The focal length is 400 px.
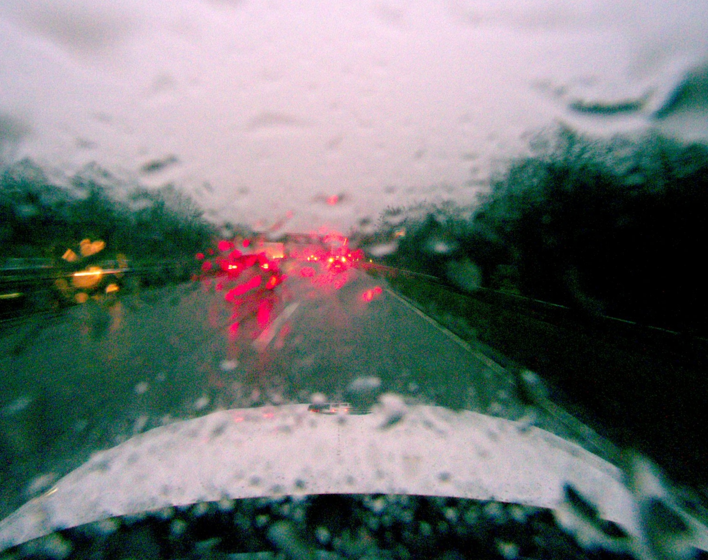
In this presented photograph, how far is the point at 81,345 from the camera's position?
21.7ft

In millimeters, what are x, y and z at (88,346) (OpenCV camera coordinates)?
(-4485, 1101, 6570)

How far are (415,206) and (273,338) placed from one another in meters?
15.9

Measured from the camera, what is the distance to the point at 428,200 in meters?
21.5

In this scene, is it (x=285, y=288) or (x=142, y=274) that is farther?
(x=142, y=274)

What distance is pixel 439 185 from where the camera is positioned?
2130 cm

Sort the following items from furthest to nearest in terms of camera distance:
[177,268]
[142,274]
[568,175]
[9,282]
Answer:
[177,268]
[142,274]
[568,175]
[9,282]

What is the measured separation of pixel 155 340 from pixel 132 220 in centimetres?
671

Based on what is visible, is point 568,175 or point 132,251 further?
point 132,251

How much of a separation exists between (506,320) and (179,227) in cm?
1949

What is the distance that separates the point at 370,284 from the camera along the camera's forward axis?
72.3 feet

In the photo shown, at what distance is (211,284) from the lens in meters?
14.8

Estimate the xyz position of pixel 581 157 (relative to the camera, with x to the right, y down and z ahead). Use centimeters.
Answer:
(1113, -594, 1962)

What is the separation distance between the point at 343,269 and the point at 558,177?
19802 millimetres

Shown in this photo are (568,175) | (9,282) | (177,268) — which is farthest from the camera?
(177,268)

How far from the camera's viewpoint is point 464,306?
10.8m

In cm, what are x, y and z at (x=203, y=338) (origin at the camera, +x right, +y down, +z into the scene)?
(-279, 105, 729)

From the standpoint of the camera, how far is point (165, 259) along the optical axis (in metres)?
22.0

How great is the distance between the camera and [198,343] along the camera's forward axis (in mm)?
6905

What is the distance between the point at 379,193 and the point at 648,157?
1176 cm

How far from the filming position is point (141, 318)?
2151 centimetres

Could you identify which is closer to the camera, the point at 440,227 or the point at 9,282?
the point at 9,282

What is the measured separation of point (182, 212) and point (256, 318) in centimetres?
1082
